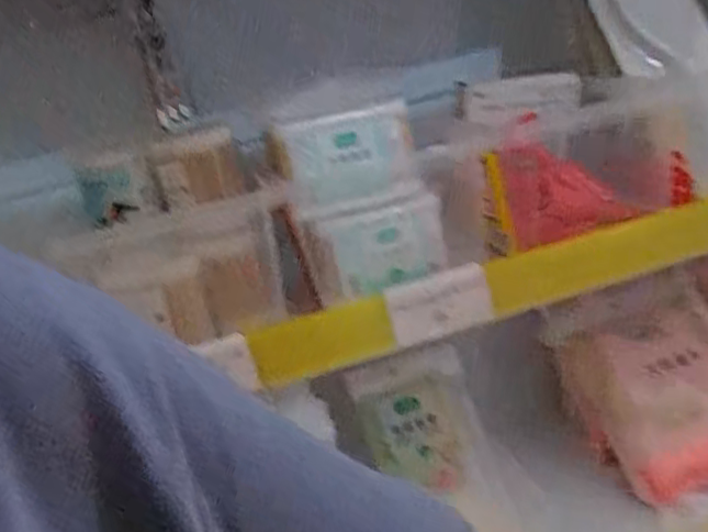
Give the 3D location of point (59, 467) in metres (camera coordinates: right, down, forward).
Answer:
(-0.072, 0.049, 0.176)

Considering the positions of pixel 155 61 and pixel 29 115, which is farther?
pixel 155 61

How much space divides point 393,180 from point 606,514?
0.42 meters

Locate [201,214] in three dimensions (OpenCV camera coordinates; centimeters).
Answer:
(-11.5, -3.8, 54.2)

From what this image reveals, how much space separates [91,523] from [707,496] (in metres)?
0.73

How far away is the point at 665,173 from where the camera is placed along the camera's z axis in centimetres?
62.5

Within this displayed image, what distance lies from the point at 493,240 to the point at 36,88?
393mm

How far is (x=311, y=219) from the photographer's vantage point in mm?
543

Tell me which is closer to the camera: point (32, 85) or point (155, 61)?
point (32, 85)

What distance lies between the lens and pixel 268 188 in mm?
511

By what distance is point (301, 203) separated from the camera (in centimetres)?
54.7

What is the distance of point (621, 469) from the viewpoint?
2.589 feet

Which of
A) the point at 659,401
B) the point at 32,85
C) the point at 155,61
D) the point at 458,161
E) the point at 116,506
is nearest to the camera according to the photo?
the point at 116,506

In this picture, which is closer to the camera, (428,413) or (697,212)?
(697,212)

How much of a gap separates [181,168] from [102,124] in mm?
87

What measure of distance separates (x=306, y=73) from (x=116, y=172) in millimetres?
177

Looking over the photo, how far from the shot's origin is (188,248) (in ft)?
1.80

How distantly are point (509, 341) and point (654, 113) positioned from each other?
0.32 metres

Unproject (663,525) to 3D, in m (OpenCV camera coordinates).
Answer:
(0.296, 0.249, 0.691)

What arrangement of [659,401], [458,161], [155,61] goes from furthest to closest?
[659,401]
[155,61]
[458,161]

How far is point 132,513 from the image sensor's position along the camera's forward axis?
185mm

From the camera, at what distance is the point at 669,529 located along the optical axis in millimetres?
676

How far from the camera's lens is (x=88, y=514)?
0.18 metres
